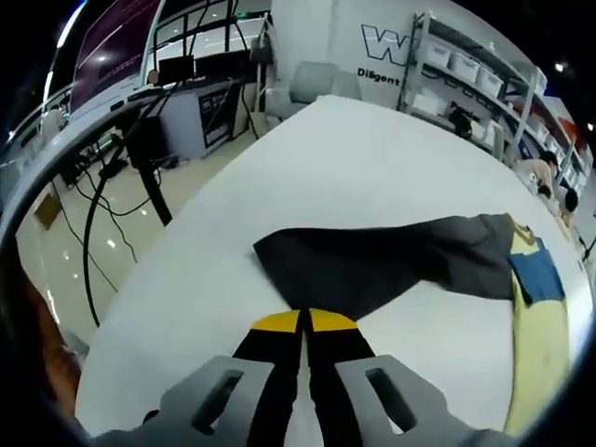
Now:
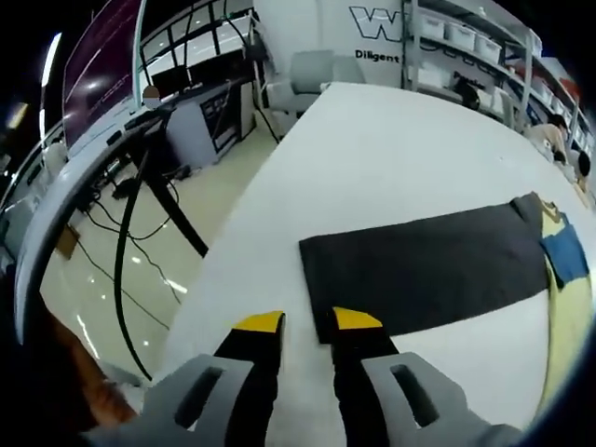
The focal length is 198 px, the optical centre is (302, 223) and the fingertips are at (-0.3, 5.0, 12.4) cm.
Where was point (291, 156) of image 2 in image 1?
[269, 152]
